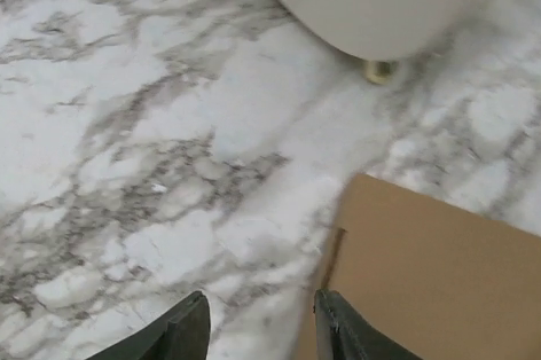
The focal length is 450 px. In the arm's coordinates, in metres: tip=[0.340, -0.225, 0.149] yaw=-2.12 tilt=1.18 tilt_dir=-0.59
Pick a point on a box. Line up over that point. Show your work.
Box: at (484, 298)
Going straight down, the gripper lands at: (248, 340)
Offset right in the picture ~ 0.140 m
Offset up in the picture ~ 0.021 m
Picture right, in the arm's axes = (cos(yaw), sin(yaw)) = (cos(-2.12), sin(-2.12)) = (-0.522, -0.853)
Picture up, in the arm's axes = (-sin(yaw), cos(yaw)) = (0.853, -0.522)
Move = offset right * picture right + offset up * picture up = 0.140 * (-0.522, -0.853) + 0.021 * (0.853, -0.522) = (-0.055, -0.130) m
New position = tip + move = (0.340, -0.225) + (-0.055, -0.130) = (0.285, -0.355) m
Distance to move = sqrt((-0.055)**2 + (-0.130)**2) = 0.141 m
Lined up before moving (within 0.02 m)? 0.141 >= 0.02, so no
